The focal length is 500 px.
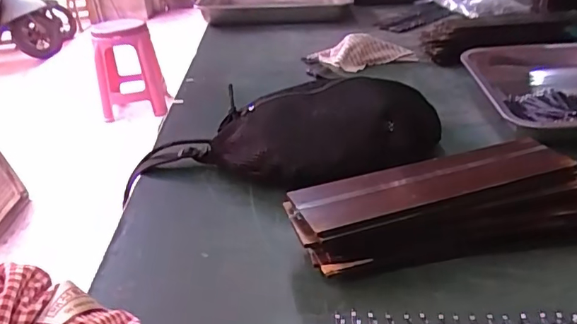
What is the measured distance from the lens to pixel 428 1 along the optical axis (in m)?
1.217

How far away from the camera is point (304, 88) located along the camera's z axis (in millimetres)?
584

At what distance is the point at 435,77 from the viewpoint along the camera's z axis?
0.875 metres

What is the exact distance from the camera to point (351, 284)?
416 mm

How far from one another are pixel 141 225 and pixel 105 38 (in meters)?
1.765

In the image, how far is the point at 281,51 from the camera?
103.5 centimetres

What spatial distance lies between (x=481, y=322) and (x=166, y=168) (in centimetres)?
38.7

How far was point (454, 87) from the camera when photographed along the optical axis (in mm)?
810

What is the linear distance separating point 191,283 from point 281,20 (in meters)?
0.860

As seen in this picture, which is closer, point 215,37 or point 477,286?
point 477,286

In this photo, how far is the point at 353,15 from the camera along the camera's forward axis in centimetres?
112.0

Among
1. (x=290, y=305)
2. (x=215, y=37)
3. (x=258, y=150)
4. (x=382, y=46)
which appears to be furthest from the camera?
(x=215, y=37)

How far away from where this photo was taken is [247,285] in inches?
16.76

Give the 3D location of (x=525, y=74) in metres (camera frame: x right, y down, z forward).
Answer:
(0.351, -0.130, 0.730)

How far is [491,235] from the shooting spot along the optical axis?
429mm

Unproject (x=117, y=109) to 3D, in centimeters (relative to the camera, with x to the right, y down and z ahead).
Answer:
(-80.8, -24.8, 239.9)

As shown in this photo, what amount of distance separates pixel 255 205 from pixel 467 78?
0.477 metres

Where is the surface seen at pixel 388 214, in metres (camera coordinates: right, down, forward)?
(0.082, 0.043, 0.405)

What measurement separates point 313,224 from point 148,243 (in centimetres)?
17.5

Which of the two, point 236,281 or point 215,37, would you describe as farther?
point 215,37

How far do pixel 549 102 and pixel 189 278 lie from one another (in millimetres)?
507

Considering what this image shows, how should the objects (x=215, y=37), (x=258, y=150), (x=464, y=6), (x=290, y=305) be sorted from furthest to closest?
1. (x=464, y=6)
2. (x=215, y=37)
3. (x=258, y=150)
4. (x=290, y=305)

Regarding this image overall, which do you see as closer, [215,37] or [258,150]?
[258,150]
